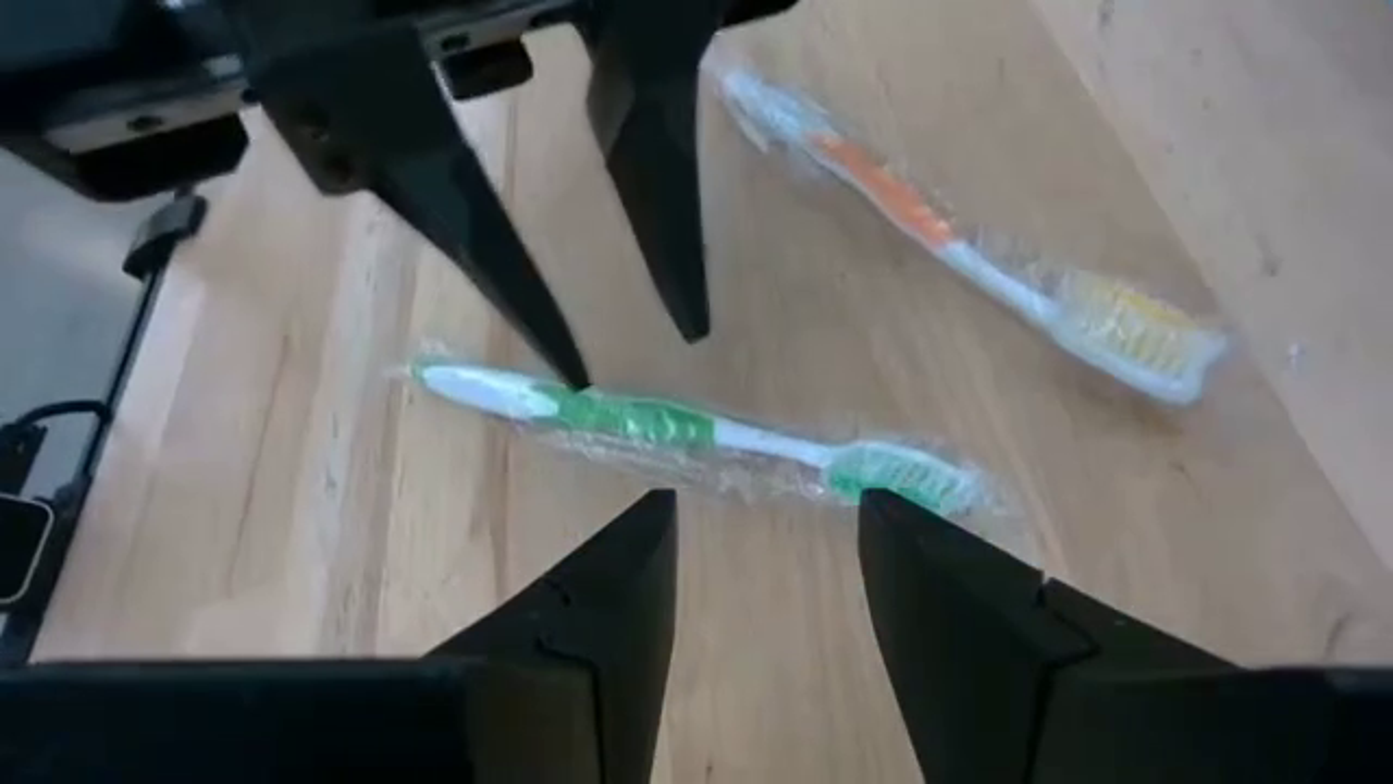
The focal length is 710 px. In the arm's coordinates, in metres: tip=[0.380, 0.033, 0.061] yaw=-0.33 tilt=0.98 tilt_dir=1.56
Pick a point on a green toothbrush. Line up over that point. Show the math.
Green toothbrush: at (695, 427)
Going straight down, the gripper lands at: (861, 605)
Gap right in the image ≈ -0.037 m
Gap up in the image ≈ 0.049 m
Image right, in the arm's axes = (cos(yaw), sin(yaw)) = (cos(-0.33), sin(-0.33)) = (0.946, -0.324)
Image up, in the arm's axes = (-sin(yaw), cos(yaw)) = (0.324, 0.946)
Move = gap right * image right + gap up * image up = -0.037 * (0.946, -0.324) + 0.049 * (0.324, 0.946) = (-0.019, 0.058) m
Goal = tip + move = (0.380, 0.033) + (-0.019, 0.058) = (0.361, 0.091) m
Length of the move = sqrt((-0.019)^2 + 0.058^2) = 0.061 m
Lined up already (within 0.02 m)? 0.061 >= 0.02, so no
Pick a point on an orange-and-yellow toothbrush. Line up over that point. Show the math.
Orange-and-yellow toothbrush: at (900, 205)
Going straight down, the gripper lands at: (861, 605)
Gap right in the image ≈ 0.025 m
Gap up in the image ≈ 0.103 m
Image right, in the arm's axes = (cos(yaw), sin(yaw)) = (cos(-0.33), sin(-0.33)) = (0.946, -0.324)
Image up, in the arm's axes = (-sin(yaw), cos(yaw)) = (0.324, 0.946)
Move = gap right * image right + gap up * image up = 0.025 * (0.946, -0.324) + 0.103 * (0.324, 0.946) = (0.057, 0.089) m
Goal = tip + move = (0.380, 0.033) + (0.057, 0.089) = (0.437, 0.122) m
Length of the move = sqrt(0.057^2 + 0.089^2) = 0.106 m
Lined up already (within 0.02 m)? 0.106 >= 0.02, so no
